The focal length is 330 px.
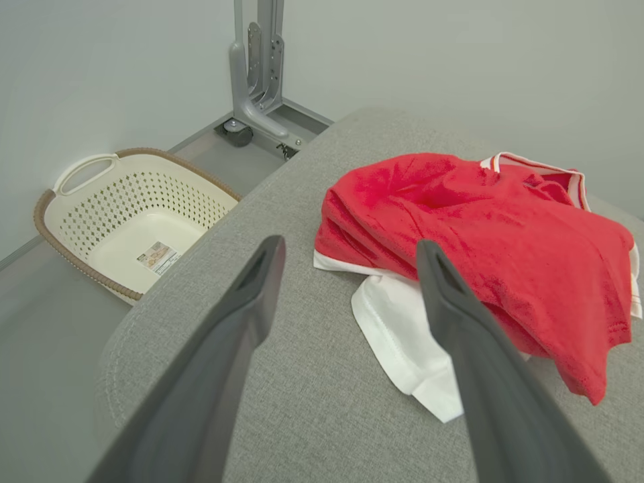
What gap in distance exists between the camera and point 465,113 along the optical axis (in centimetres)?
67.4

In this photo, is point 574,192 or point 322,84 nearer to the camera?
point 574,192

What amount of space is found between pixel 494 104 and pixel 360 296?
0.60 m

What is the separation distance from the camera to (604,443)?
8.43 inches

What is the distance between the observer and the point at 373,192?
0.807 feet

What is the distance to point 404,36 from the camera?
0.63 m

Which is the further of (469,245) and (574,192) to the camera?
(574,192)

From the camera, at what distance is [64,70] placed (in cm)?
45.4

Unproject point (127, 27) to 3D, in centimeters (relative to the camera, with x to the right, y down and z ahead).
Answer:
(-29.9, -32.8, 49.5)

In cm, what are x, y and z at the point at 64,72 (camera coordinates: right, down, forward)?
(-36.2, -23.8, 45.5)

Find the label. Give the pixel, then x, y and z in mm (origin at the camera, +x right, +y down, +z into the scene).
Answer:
[157,257], at (-331, 31, 675)

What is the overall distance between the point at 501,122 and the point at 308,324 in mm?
637

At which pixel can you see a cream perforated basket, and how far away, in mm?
(79, 202), 575 mm

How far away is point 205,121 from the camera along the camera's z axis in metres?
0.78

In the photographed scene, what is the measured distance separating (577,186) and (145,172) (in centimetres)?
68.7

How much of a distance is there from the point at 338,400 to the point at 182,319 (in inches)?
4.83

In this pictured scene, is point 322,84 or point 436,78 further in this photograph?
point 322,84

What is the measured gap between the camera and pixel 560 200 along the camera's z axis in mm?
282

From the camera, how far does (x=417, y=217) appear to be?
0.693 feet
